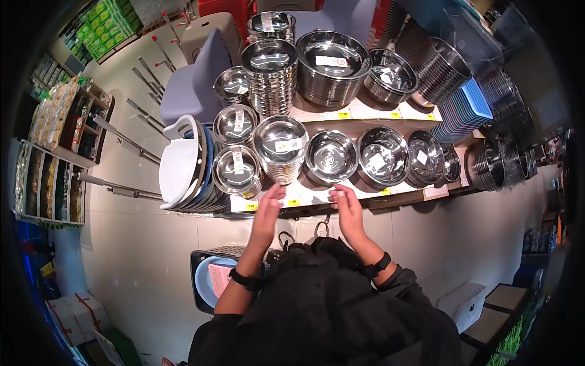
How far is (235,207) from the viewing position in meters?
0.59

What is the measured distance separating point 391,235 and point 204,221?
1.48 meters

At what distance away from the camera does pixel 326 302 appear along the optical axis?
0.894 ft

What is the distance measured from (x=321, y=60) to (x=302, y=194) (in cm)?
40.3

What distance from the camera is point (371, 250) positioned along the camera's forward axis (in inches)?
14.59

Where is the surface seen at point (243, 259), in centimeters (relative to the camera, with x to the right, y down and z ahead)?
(-10.2, 16.3, 35.6)

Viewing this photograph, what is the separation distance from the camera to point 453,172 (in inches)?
25.10

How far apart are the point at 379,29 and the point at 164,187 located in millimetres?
1343

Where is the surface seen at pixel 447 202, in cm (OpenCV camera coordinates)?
(145.6, 20.8, 130.3)

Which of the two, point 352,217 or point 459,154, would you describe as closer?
point 352,217

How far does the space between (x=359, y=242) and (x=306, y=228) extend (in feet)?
3.20

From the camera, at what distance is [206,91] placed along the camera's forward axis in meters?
0.56

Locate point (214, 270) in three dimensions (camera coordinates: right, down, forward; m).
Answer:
(-0.412, 0.468, 0.836)

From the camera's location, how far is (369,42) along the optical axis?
0.76 meters

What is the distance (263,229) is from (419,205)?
1517mm

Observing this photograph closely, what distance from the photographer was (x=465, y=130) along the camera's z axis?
0.47 meters

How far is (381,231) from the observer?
1.33 metres

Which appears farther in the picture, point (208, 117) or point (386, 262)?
point (208, 117)

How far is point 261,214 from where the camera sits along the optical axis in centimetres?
37.0

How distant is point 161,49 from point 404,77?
1254 millimetres
